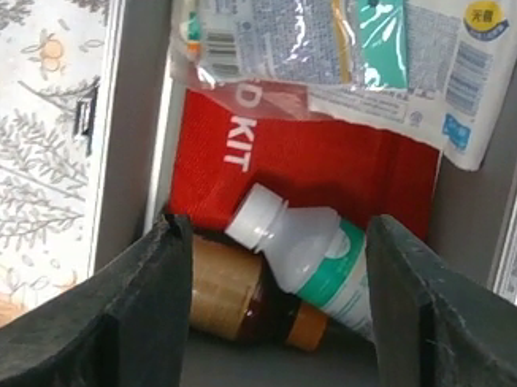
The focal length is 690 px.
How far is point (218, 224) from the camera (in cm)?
35.6
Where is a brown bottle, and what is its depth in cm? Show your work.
Position in the image: (245, 311)
Endpoints: (242, 342), (264, 267)
Size in pixels = sqrt((264 - 242)**2 + (342 - 267)**2) = 78 px
Physical size ~ 3.8 cm
Distance = focal length * physical size / size in pixels = 690 * 3.8 / 78 = 33.6 cm
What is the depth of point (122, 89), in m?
0.254
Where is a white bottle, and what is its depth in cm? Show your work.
Position in the image: (311, 245)
Endpoints: (294, 292), (339, 216)
Size in pixels = sqrt((339 - 294)**2 + (292 - 216)**2) = 88 px
Physical size ~ 4.2 cm
Distance = focal length * physical size / size in pixels = 690 * 4.2 / 88 = 32.9 cm
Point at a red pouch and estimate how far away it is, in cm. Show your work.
Position in the image: (338, 165)
Endpoints: (177, 156), (432, 199)
Size in pixels = sqrt((432 - 177)**2 + (199 - 156)**2) = 259 px
Physical size ~ 13.2 cm
Distance = focal length * physical size / size in pixels = 690 * 13.2 / 259 = 35.2 cm
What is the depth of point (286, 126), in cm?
33.8
